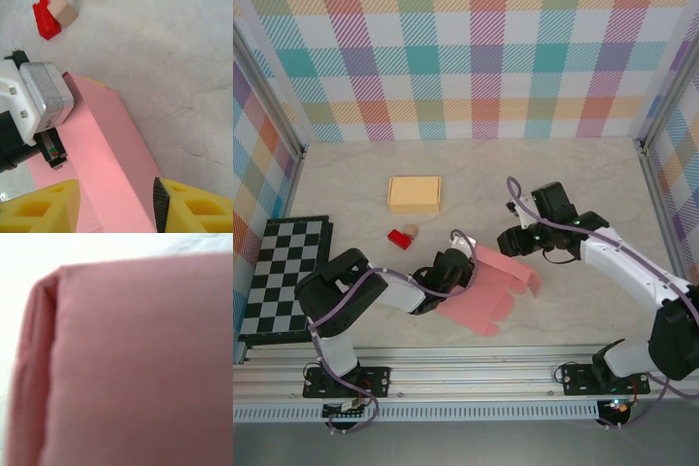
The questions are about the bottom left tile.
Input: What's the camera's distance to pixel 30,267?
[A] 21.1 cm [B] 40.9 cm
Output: A
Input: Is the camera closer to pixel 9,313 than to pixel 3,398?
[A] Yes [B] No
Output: B
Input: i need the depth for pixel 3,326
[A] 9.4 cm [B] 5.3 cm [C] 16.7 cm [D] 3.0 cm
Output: C
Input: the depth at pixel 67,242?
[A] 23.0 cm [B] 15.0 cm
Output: A
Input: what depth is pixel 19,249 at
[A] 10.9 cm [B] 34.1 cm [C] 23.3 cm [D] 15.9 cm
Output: C
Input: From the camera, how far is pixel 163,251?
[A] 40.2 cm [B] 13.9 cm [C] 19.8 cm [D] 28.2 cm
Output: C
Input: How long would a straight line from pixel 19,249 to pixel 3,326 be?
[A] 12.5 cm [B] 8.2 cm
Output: A
